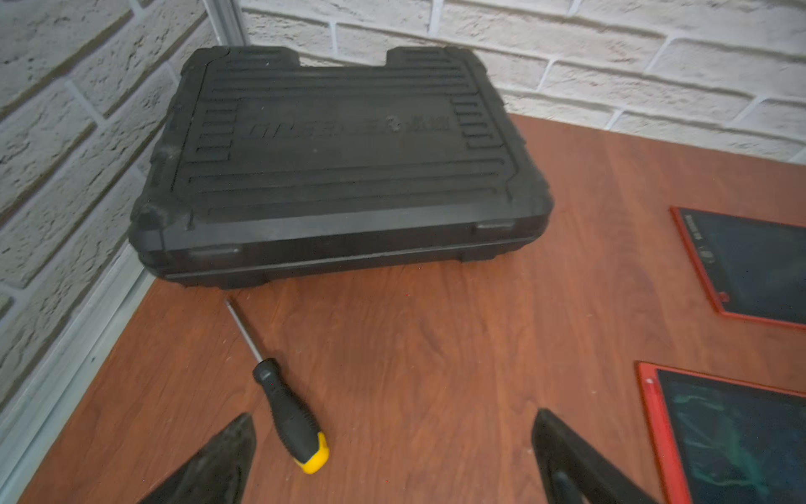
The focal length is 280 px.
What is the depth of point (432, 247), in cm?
27.4
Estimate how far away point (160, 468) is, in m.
0.212
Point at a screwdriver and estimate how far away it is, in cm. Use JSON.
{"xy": [288, 415], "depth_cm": 21.4}
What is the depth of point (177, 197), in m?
0.233
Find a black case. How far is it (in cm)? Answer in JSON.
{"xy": [340, 156], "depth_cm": 27.1}
